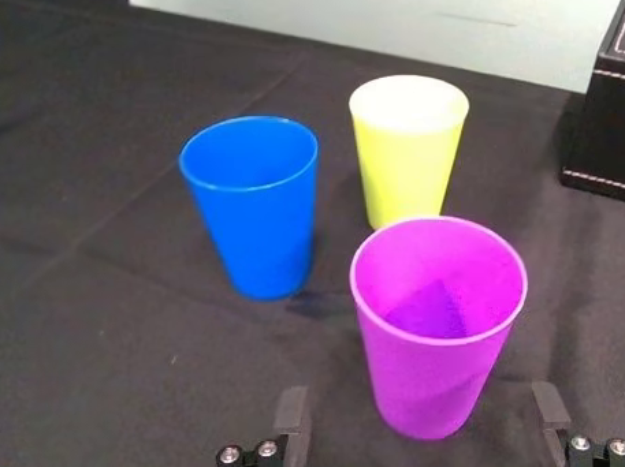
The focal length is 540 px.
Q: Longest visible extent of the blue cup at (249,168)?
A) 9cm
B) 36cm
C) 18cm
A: A)
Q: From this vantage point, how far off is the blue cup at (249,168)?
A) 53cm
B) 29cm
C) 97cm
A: B)
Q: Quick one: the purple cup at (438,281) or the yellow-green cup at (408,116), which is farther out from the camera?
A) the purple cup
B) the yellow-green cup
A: B)
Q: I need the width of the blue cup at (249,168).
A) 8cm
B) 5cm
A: B)
